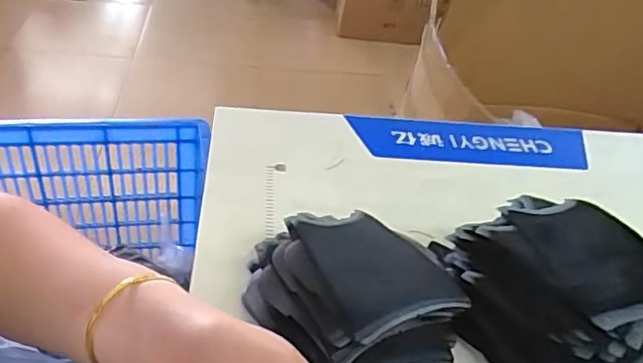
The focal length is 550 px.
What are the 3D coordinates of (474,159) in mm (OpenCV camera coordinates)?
(166, -24, 637)

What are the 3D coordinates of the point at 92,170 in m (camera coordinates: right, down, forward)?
(-0.371, -0.019, 0.856)

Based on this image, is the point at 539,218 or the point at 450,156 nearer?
the point at 539,218

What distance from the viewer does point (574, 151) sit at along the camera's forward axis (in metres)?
0.660

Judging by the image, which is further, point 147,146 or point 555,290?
point 147,146

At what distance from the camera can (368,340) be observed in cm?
35.8

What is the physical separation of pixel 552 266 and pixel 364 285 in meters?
0.130

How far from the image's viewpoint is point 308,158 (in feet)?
1.905

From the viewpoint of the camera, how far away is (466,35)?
135.7cm

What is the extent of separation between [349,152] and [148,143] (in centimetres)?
39.3

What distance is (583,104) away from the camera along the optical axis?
1.451m

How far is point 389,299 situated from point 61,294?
21.1cm

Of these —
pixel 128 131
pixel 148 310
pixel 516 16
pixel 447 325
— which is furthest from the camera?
pixel 516 16

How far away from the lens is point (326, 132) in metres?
0.620

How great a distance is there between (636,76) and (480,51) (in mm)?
357

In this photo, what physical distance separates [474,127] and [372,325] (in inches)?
14.67

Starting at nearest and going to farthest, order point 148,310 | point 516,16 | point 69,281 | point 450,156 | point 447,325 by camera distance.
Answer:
point 148,310 → point 69,281 → point 447,325 → point 450,156 → point 516,16

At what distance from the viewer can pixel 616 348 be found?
368mm

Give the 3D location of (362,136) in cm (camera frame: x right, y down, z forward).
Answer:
(4.3, -5.0, 63.0)

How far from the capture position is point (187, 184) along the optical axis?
915 mm

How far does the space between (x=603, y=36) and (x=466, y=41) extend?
0.290 m

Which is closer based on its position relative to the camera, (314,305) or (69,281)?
(69,281)

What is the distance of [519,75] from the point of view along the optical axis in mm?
1410
